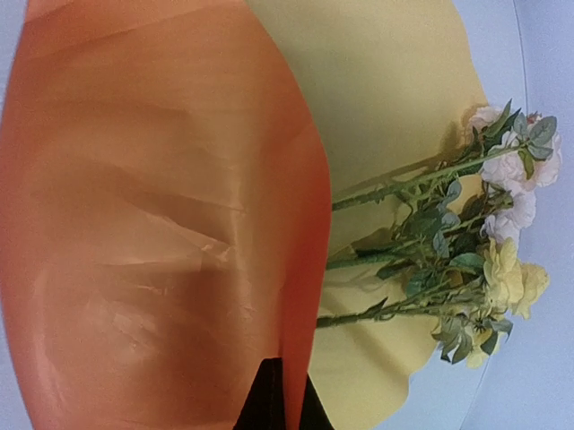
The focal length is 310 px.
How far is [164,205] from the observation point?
0.16 m

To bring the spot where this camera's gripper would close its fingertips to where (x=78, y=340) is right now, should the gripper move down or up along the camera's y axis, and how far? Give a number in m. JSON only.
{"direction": "down", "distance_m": 0.021}

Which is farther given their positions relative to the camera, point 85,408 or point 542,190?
point 542,190

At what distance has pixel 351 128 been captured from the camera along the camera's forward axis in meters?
0.20

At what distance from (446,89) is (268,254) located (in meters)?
0.22

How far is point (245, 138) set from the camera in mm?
165

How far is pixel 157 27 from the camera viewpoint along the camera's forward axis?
13.4 centimetres

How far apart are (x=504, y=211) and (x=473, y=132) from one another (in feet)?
0.30

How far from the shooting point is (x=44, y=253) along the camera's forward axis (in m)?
0.13

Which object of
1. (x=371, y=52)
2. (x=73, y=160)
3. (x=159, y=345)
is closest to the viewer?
(x=73, y=160)

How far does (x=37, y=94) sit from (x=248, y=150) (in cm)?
12.3

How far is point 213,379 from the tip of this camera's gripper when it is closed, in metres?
0.10

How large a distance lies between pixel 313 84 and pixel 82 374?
0.755 feet

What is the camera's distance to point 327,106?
19.2 centimetres

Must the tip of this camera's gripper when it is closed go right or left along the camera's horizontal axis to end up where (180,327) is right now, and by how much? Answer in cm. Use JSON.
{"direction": "left", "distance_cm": 6.0}

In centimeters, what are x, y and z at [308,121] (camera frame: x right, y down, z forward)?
(1.7, -5.8, 18.5)

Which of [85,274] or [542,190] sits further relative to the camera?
[542,190]

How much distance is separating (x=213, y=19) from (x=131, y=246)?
13.3cm

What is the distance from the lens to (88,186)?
0.14m

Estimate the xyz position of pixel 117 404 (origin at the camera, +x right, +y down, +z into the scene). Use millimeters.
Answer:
(-101, 117, 148)

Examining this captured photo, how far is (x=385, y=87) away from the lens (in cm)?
20.9

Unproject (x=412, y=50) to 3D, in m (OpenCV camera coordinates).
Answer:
(0.109, -0.136, 0.215)

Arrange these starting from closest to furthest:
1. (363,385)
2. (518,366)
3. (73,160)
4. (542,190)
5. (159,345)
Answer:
(73,160) < (159,345) < (363,385) < (542,190) < (518,366)

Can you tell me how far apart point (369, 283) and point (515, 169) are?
18.8 cm

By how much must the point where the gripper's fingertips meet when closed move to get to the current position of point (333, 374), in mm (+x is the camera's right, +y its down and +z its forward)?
(44, 89, 152)

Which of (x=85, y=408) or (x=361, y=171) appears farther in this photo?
(x=361, y=171)

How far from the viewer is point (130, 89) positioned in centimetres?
13.8
